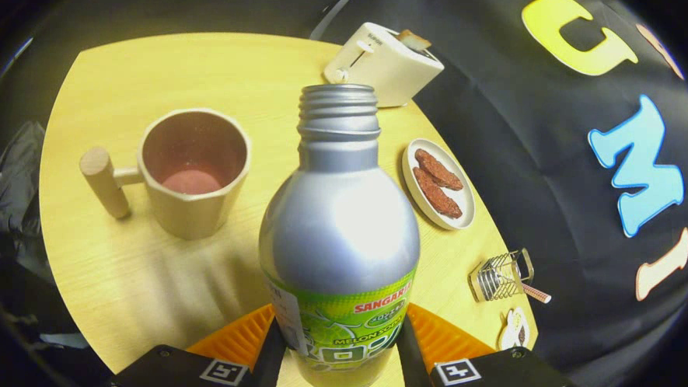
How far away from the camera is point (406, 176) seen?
1.358ft

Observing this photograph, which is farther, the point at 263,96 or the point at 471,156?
the point at 471,156

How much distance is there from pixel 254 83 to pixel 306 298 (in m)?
0.439

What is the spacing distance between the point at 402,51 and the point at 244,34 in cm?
45.2

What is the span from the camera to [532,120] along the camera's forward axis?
479 mm

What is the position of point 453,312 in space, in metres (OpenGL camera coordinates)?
(0.169, -0.207, -0.323)

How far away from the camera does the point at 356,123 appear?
79 millimetres

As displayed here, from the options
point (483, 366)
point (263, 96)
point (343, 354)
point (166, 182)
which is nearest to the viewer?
point (483, 366)

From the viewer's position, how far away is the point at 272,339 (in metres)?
0.097

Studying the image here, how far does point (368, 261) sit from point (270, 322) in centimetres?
7.9

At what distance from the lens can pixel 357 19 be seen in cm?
75.9

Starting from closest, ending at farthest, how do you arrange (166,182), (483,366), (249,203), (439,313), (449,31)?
(483,366)
(166,182)
(249,203)
(439,313)
(449,31)

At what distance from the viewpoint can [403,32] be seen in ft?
1.305

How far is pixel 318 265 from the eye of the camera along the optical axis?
75 millimetres

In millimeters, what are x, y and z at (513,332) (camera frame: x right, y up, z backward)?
(348, -317, -354)

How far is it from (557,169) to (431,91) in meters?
0.430

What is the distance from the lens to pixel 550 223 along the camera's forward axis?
0.487m

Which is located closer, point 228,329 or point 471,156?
point 228,329

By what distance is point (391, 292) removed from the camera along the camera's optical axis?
82 millimetres

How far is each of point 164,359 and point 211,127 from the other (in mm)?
201

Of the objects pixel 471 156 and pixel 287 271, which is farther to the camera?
pixel 471 156

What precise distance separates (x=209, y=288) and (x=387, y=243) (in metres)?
0.204

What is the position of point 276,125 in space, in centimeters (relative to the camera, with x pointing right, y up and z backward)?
(-9.9, 11.6, -35.5)
